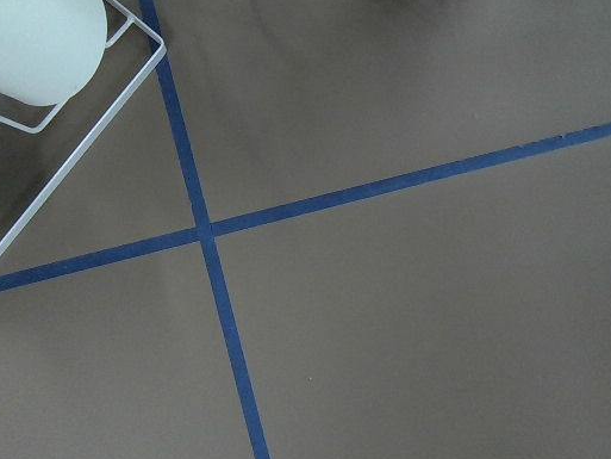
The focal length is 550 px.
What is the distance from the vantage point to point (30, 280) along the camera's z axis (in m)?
0.363

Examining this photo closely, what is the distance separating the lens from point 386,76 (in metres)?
0.397

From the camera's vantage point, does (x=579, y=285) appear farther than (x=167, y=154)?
Yes

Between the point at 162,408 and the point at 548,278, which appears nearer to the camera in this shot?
the point at 162,408

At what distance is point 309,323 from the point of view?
1.260ft

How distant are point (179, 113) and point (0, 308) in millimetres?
176

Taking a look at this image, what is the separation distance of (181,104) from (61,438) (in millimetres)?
238

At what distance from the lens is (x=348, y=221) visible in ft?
1.279

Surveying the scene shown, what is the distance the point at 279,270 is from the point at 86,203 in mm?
138

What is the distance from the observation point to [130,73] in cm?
37.6

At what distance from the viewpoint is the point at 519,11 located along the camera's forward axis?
0.410 m

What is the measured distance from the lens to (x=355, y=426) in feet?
1.263

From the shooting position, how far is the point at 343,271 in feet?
1.273

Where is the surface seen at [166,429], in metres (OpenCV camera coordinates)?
(-0.094, 0.135, 0.370)

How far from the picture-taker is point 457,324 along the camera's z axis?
0.396m

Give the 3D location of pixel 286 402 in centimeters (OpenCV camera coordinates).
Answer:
(-1.3, 11.9, 38.0)

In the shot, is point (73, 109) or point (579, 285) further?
point (579, 285)

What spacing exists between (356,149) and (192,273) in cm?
14.3

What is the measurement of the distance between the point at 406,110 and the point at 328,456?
0.812 feet

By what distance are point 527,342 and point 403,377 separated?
0.093 meters

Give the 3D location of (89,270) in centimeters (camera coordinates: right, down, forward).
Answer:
(-14.5, 2.7, 36.8)
